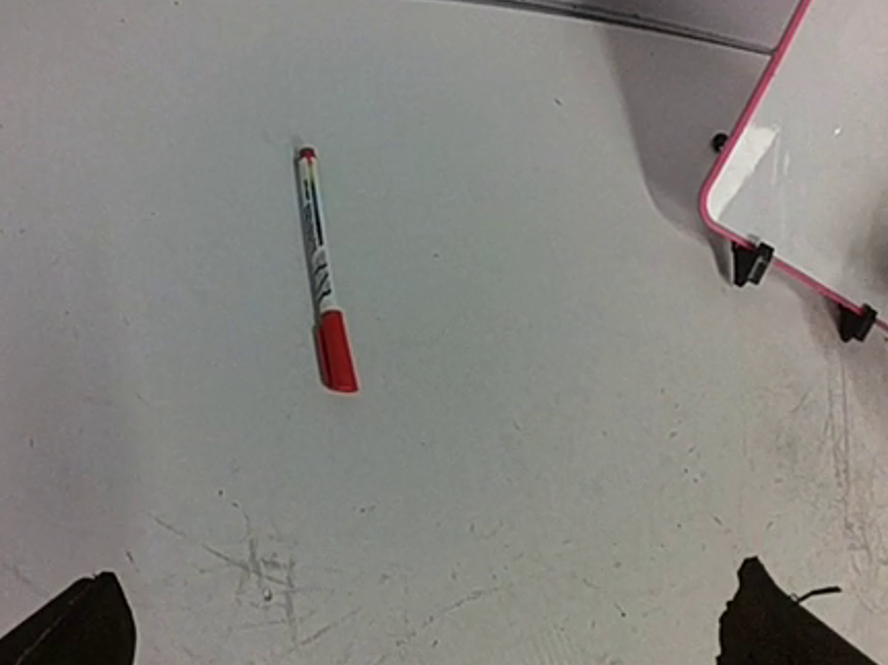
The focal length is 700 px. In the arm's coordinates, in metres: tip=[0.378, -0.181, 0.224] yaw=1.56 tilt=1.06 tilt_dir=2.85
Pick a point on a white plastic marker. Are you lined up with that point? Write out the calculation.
White plastic marker: pixel (333, 341)
Where the gripper would land if lowered vertically: (201, 631)
Error right in the picture ≈ 0.047 m
Error up in the picture ≈ 0.145 m
Picture right, in the arm's axes = (cos(yaw), sin(yaw)) = (cos(1.56), sin(1.56)) = (0.011, 1.000)
Picture up, in the arm's axes = (-sin(yaw), cos(yaw)) = (-1.000, 0.011)
Move = error right × picture right + error up × picture up = 0.047 × (0.011, 1.000) + 0.145 × (-1.000, 0.011) = (-0.144, 0.049) m
Goal = tip + move = (0.378, -0.181) + (-0.144, 0.049) = (0.234, -0.132) m
Length of the move = √((-0.144)² + 0.049²) = 0.152 m
Lined up (within 0.02 m)? 0.152 ≥ 0.02, so no
